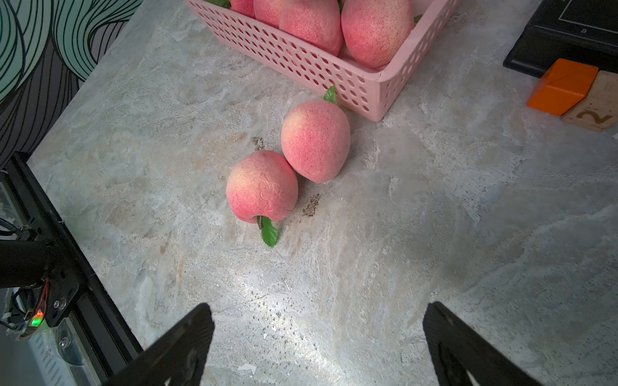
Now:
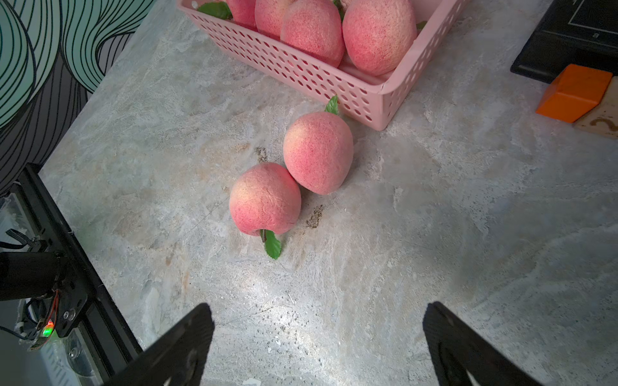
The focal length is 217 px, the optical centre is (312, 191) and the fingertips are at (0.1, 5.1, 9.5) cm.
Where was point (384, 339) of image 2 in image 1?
[378, 323]
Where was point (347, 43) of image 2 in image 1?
[345, 34]
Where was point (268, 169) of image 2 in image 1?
[266, 156]
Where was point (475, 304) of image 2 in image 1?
[466, 288]
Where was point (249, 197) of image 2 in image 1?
[246, 183]
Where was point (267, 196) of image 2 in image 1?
[265, 182]
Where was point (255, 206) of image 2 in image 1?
[252, 191]
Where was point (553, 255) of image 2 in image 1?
[540, 241]
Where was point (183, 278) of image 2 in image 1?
[178, 266]
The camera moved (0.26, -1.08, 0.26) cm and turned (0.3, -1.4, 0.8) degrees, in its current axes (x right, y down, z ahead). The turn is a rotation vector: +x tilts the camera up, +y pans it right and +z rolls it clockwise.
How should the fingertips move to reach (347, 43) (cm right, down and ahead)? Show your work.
Same point in image 1: (345, 34)
Lens distortion: small
With the camera's turn undone = (345, 34) rotated by (-0.3, 1.4, -0.8) degrees = (348, 35)
Shift in y = 35 - 43 = -8 px, too small to triangulate
Estimated depth ~ 23.4 cm
Right of the camera ~ 3.7 cm
Down from the camera ~ -14.9 cm
Offset = (right, down, depth) - fingertips = (3.7, -14.9, 23.4) - (0.1, 5.1, 9.5) = (3.6, -20.0, 13.9) cm
Would closing now pinch that exact spot? no
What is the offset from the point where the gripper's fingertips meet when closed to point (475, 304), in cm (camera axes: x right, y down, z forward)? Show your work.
Same point in image 1: (466, 288)
Lens distortion: small, but non-square pixels can throw off triangulation
Estimated depth ~ 18.9 cm
Right of the camera ~ 14.2 cm
Down from the camera ~ 9.2 cm
Offset = (right, down, depth) - fingertips = (14.2, 9.2, 18.9) - (0.1, 5.1, 9.5) = (14.1, 4.1, 9.4) cm
Would closing now pinch that exact spot? no
